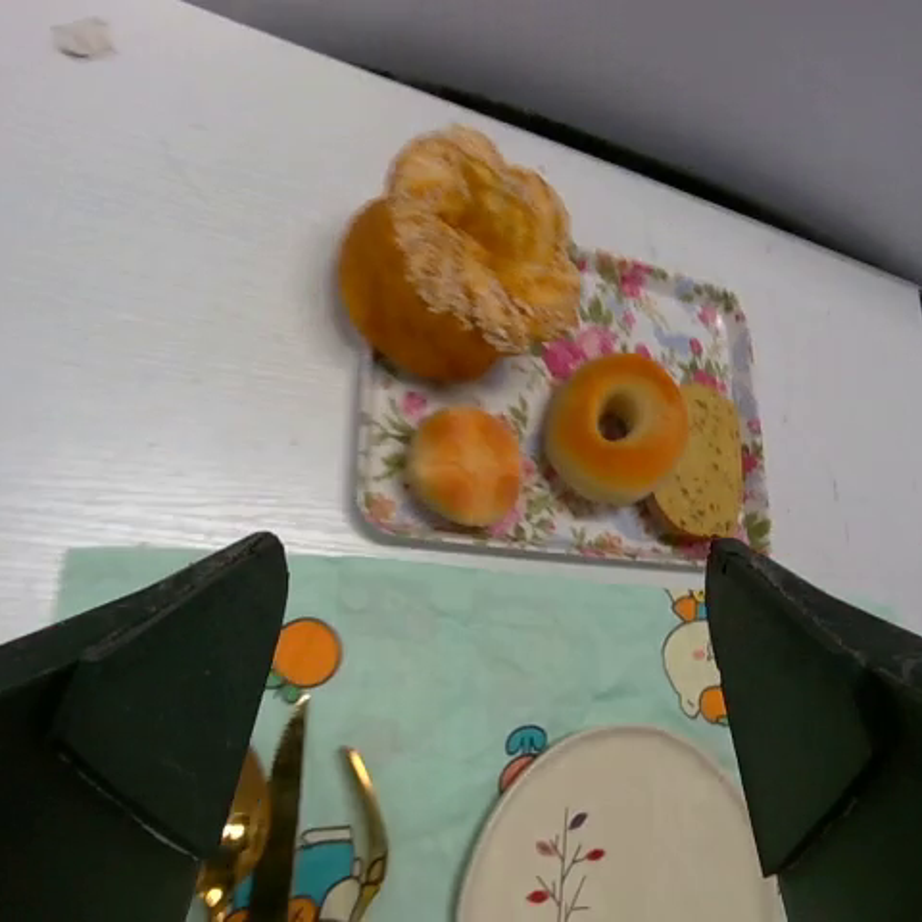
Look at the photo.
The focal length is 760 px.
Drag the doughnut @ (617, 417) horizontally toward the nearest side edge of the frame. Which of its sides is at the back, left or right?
left
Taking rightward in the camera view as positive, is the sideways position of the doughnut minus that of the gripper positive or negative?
positive
